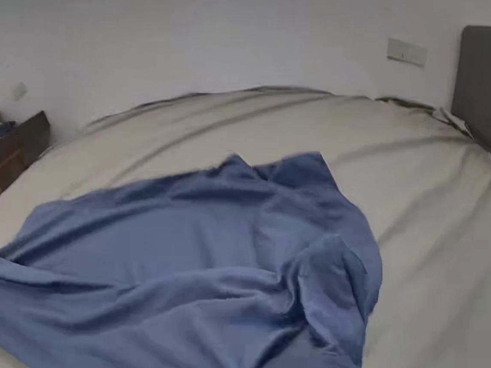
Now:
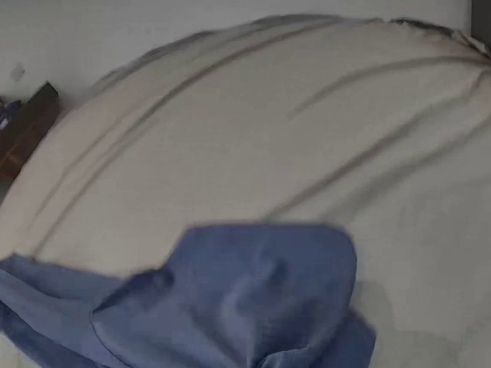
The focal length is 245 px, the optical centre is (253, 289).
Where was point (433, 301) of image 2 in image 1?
out of view
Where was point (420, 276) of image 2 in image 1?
out of view
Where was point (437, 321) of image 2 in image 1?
out of view
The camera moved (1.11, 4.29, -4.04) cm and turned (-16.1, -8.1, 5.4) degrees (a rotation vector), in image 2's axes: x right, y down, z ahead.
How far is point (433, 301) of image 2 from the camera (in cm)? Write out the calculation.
Same point in image 1: out of view, so can't triangulate
Depth by eye ≈ 18.5 cm
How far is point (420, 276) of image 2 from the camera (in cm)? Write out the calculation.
Same point in image 1: out of view, so can't triangulate
Depth by eye ≈ 19.5 cm
